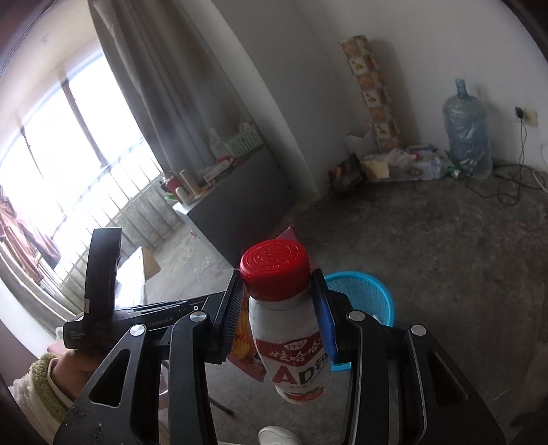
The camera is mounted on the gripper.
**Work out how much farther the surface at (376, 203) lies from the camera than the surface at (387, 227) does. Answer in a sentence.**
Relative to the camera, the surface at (376, 203) is deeper than the surface at (387, 227) by 0.144 m.

**Work out how much farther the surface at (230, 49) lies from the camera than the surface at (291, 254) does. Answer in a sentence.**
Relative to the camera, the surface at (230, 49) is deeper than the surface at (291, 254) by 0.691 m.

**Work out how much farther the surface at (241, 196) lies from the camera than the surface at (341, 385) does. Answer in a sentence.**
Relative to the camera, the surface at (241, 196) is deeper than the surface at (341, 385) by 0.597 m.

**How much distance separates the camera from the surface at (243, 179)? Answer in a sentence.**
The camera sees the surface at (243, 179) at a depth of 1.036 m.

**How far off is the surface at (230, 49) from the surface at (387, 227)? Answer in a sentence.**
As the crow flies, the surface at (387, 227) to the surface at (230, 49) is 1.183 m.

**Based on this photo, what's the distance between the surface at (241, 196) and the surface at (341, 385)? Answer in a sentence.**
The direct distance between the surface at (241, 196) and the surface at (341, 385) works out to 0.919 m.

